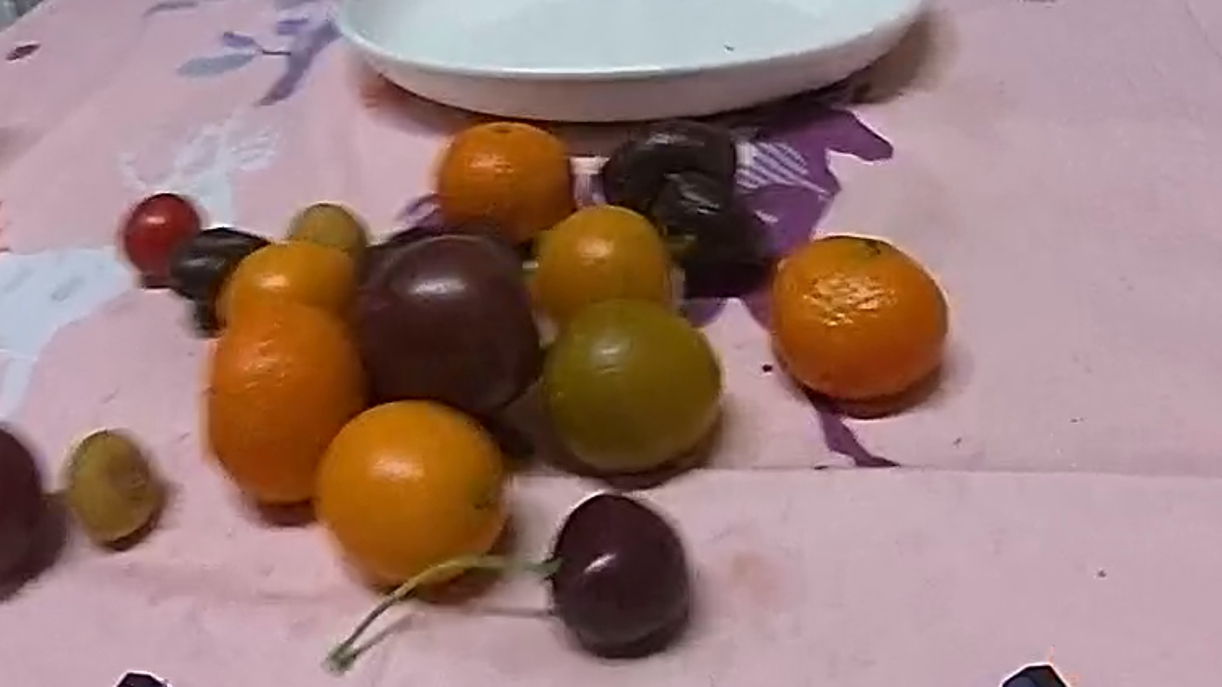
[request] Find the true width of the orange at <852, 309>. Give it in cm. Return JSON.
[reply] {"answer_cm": 4.1}
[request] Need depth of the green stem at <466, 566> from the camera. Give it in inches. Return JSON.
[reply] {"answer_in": 7.4}
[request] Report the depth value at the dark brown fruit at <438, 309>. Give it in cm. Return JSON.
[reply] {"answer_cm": 20.6}
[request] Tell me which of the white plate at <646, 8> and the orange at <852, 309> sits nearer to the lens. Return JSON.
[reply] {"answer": "orange"}
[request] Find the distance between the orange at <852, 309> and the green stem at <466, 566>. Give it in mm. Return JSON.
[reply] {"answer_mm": 104}
